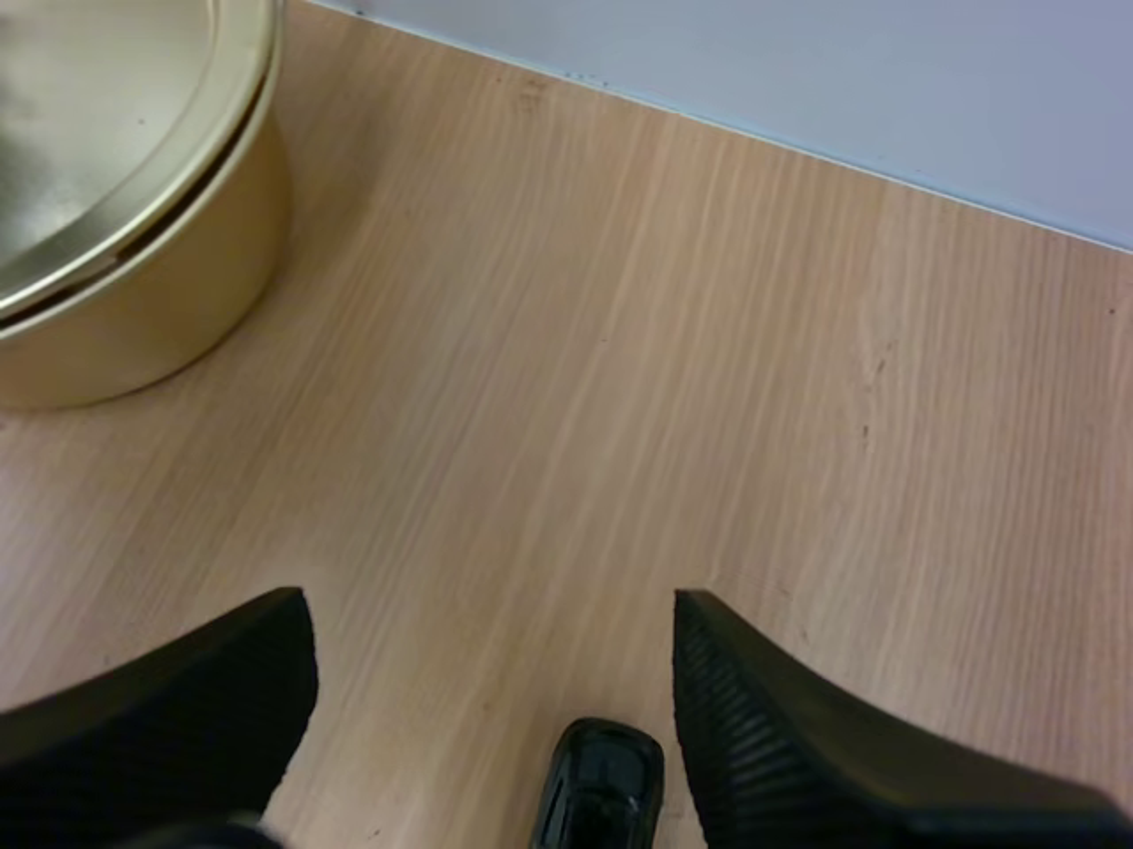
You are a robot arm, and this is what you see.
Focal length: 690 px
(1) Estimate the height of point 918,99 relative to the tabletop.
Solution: 34 mm
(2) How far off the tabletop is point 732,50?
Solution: 31 mm
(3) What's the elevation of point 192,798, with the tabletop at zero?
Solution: 105 mm
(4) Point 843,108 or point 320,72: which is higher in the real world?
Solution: point 843,108
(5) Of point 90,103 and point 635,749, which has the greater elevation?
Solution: point 90,103
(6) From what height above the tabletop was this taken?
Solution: 197 mm
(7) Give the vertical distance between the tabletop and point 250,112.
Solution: 70 mm
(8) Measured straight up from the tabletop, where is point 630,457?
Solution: 0 mm
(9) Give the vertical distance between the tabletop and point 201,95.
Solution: 74 mm
